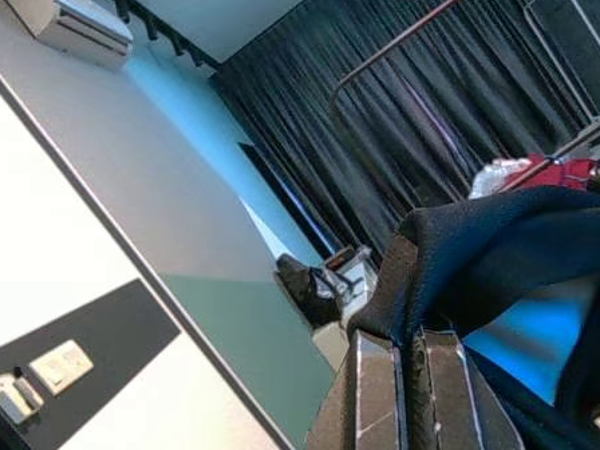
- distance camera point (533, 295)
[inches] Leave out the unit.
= 4.7
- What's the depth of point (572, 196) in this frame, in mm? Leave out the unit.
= 114
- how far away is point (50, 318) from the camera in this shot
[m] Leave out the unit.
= 1.133
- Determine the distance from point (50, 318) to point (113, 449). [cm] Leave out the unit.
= 29.4
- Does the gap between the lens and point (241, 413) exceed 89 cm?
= yes
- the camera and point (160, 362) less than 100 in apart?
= yes
